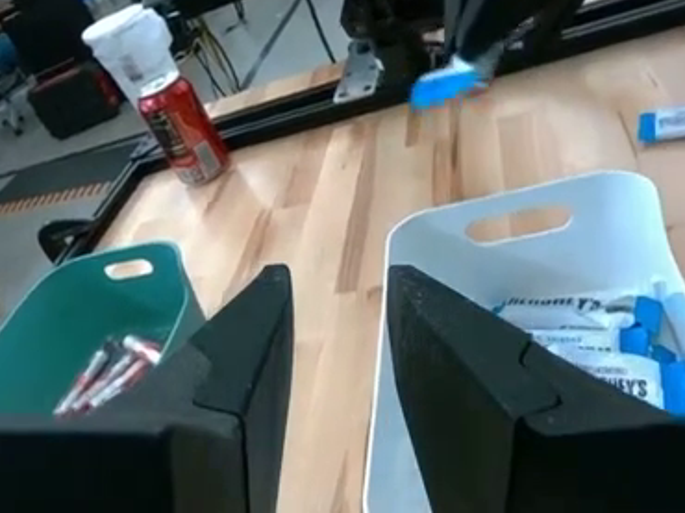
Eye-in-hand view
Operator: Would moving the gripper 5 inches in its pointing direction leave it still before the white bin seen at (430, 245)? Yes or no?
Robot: Yes.
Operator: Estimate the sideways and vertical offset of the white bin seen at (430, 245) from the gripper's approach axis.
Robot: Move 2.9 inches right and 3.9 inches down.
